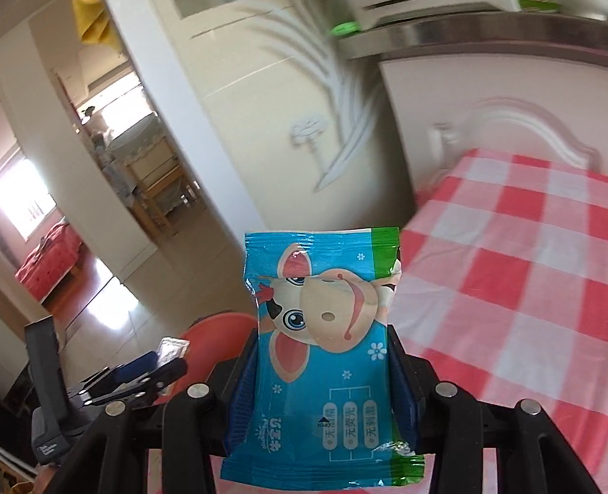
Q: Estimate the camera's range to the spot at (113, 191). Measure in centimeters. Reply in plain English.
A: Looking through the camera, the spot at (113, 191) is about 180.8 cm away.
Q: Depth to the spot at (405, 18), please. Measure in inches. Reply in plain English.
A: The spot at (405, 18) has a depth from the camera of 11.3 in.
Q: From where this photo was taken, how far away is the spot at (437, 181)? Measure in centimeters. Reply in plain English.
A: The camera sees the spot at (437, 181) at a depth of 45.5 cm.
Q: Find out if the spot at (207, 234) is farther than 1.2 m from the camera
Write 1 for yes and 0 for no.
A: 1
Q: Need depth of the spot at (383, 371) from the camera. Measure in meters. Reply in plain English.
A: The distance from the camera to the spot at (383, 371) is 0.097 m.
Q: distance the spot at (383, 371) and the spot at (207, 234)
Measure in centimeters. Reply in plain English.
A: Straight-line distance, the spot at (383, 371) to the spot at (207, 234): 192.1 cm.
